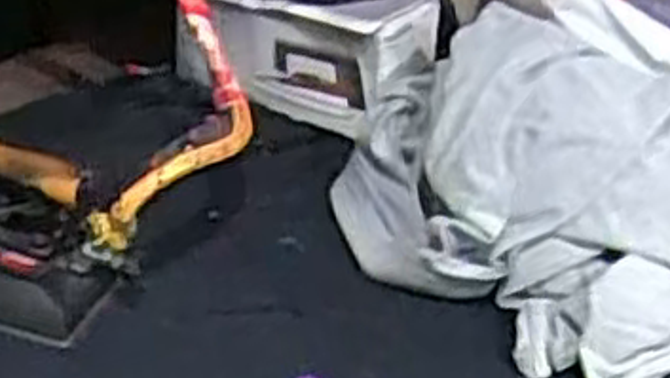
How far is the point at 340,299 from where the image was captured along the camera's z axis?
3.350ft

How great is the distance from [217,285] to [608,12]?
0.426m

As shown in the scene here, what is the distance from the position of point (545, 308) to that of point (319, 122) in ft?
1.013

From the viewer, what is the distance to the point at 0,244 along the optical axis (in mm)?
963

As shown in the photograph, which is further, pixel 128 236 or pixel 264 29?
pixel 264 29

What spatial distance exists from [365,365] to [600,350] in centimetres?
17.3

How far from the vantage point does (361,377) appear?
0.969m

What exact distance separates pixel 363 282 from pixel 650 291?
0.729 feet

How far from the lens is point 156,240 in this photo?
104.5 cm

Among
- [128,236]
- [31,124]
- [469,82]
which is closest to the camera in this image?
[128,236]

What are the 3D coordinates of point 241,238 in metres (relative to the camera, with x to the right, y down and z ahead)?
(-0.078, 0.041, 1.059)

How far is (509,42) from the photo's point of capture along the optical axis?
1074 millimetres

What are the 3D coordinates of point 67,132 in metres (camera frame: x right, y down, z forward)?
(-0.256, -0.055, 1.204)

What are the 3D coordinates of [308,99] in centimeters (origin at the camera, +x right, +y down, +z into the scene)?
(-2.5, -8.4, 120.9)

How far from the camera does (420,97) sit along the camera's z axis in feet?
3.634

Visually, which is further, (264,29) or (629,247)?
(264,29)

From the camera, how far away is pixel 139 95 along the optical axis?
4.088 ft

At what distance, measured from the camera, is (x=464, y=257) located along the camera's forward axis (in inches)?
39.75

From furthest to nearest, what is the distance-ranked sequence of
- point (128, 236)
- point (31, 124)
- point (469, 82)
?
point (31, 124), point (469, 82), point (128, 236)

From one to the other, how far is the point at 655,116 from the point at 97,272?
1.518ft

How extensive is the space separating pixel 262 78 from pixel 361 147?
0.143m

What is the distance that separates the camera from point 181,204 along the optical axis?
3.517 ft
